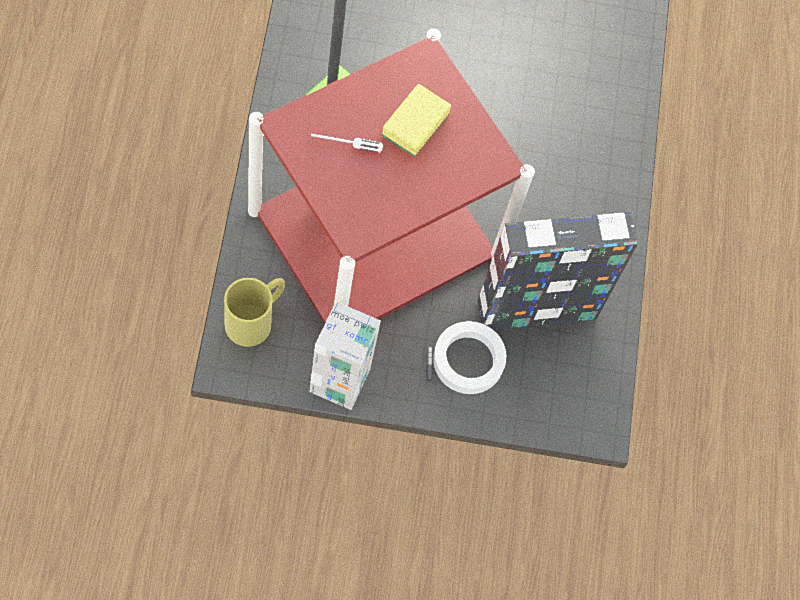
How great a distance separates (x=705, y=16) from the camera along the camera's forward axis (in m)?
3.796

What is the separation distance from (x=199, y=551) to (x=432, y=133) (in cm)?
127.6

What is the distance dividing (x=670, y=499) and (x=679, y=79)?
1018 mm

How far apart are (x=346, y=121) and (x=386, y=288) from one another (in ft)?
1.060

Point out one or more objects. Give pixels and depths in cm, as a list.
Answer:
- screwdriver [358,143]: 222.2 cm
- mug [250,310]: 244.1 cm

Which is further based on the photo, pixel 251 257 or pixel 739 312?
pixel 739 312

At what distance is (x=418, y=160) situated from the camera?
88.03 inches

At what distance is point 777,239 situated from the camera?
3581 millimetres

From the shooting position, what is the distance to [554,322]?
2.480 meters

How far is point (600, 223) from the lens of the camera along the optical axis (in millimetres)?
2244

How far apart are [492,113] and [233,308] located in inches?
21.64

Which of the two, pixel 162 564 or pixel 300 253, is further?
pixel 162 564

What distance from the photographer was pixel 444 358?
95.21 inches

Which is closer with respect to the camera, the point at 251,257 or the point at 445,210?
the point at 445,210

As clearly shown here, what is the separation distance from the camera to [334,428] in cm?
331.1

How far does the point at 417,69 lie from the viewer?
90.29 inches

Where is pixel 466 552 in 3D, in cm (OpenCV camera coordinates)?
(13.5, 51.3, 323.5)

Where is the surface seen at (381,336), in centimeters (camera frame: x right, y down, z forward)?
(-2.8, 5.6, 244.8)
